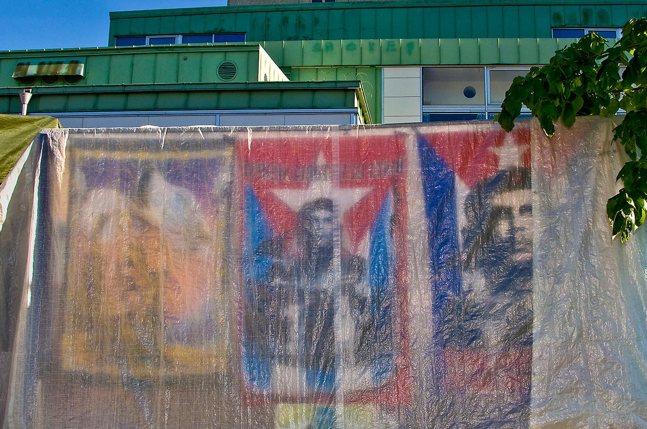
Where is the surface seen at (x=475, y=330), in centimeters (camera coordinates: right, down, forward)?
(93, 71, 419)

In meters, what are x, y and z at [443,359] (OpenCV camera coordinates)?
(0.73, 0.88, 4.19)

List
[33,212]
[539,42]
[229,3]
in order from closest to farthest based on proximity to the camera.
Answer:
[33,212] < [539,42] < [229,3]

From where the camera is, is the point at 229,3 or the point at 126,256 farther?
the point at 229,3

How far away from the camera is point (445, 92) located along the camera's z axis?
40.8 feet

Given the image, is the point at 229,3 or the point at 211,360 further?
the point at 229,3

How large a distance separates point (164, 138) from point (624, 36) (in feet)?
9.61

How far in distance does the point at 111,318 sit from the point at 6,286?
712 millimetres

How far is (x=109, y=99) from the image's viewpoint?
26.3 feet

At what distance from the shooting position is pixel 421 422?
4.16m

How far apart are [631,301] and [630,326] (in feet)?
0.49

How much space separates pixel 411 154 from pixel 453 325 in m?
1.10

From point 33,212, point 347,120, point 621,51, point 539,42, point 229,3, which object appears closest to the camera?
point 621,51

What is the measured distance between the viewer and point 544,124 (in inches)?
159

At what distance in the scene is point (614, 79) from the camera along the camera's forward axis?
385 centimetres

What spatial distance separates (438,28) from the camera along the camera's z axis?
55.8 ft

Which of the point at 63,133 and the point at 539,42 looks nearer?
the point at 63,133

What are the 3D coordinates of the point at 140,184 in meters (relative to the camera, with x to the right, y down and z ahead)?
(-1.16, -0.20, 4.56)

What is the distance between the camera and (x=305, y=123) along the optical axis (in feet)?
25.5

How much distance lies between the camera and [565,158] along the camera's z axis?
13.9 ft

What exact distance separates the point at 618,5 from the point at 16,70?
14.1 m

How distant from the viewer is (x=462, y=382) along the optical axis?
13.6ft

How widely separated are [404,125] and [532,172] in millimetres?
861
